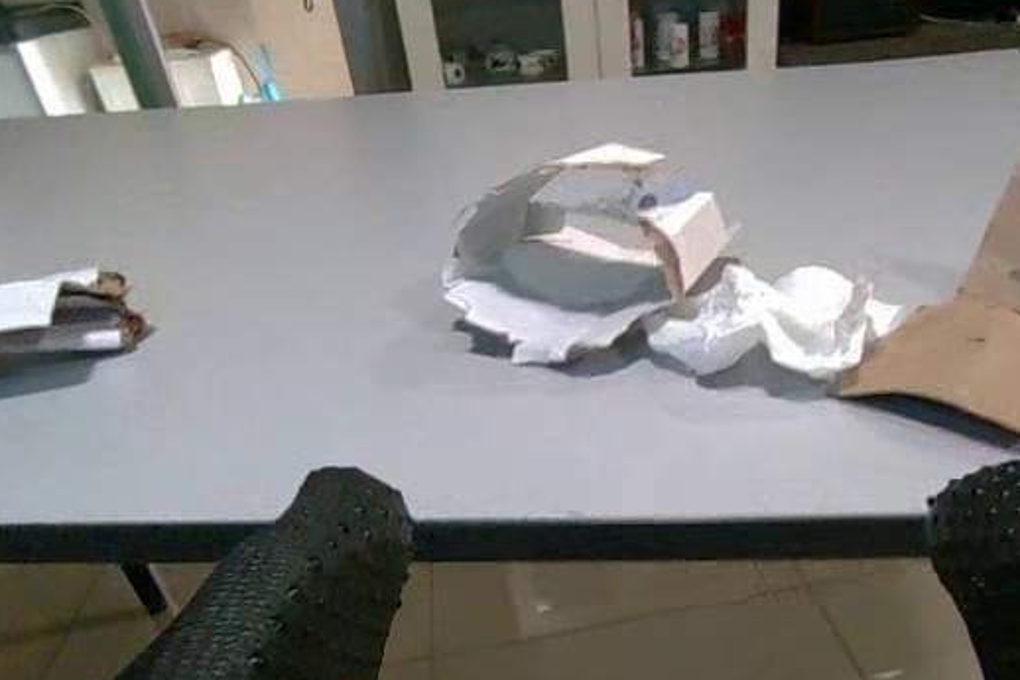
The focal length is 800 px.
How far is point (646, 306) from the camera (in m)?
0.30
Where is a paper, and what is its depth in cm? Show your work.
Pixel: (816, 320)
Opposite edges: (654, 315), (890, 326)
Apparent size = √((890 − 654)² + (326 − 315)²) = 236 px
True size ≈ 8.6 cm
Depth = focal length × true size ÷ apparent size = 800 × 8.6 ÷ 236 = 29.2 cm
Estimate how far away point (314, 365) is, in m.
0.30
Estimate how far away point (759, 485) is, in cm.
22.8
